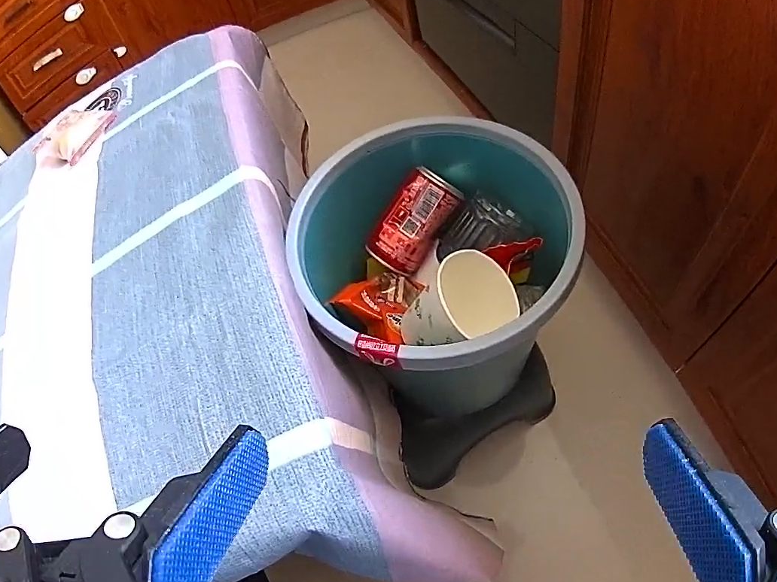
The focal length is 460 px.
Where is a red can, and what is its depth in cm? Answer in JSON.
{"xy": [414, 220], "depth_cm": 41.5}
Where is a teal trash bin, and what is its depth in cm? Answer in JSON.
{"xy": [327, 205], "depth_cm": 39.4}
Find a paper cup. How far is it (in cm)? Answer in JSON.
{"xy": [473, 295], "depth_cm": 33.8}
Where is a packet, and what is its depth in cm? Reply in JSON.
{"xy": [74, 134], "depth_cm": 36.5}
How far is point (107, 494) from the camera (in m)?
0.206
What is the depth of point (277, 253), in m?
0.293
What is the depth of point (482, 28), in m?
0.695
